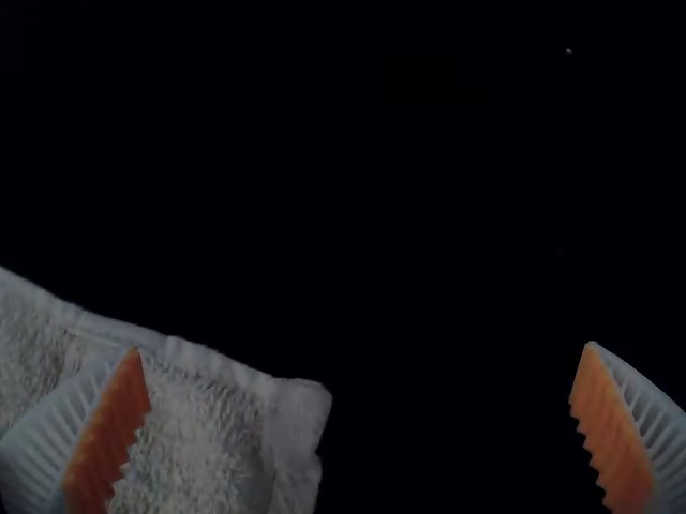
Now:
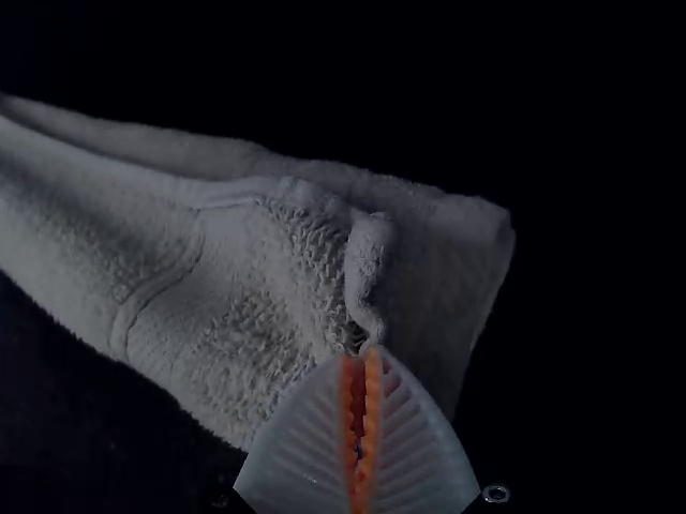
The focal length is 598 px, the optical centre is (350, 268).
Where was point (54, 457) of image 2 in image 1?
out of view
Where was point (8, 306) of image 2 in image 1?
out of view
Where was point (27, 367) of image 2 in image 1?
out of view
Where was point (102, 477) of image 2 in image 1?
out of view
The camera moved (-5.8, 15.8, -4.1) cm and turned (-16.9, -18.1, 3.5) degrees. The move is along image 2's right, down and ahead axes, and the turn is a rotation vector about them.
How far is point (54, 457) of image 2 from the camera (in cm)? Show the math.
Same point in image 1: out of view, so can't triangulate
Depth by eye ~ 24.5 cm
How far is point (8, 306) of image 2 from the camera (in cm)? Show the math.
Same point in image 1: out of view, so can't triangulate
Depth by eye ~ 28.1 cm
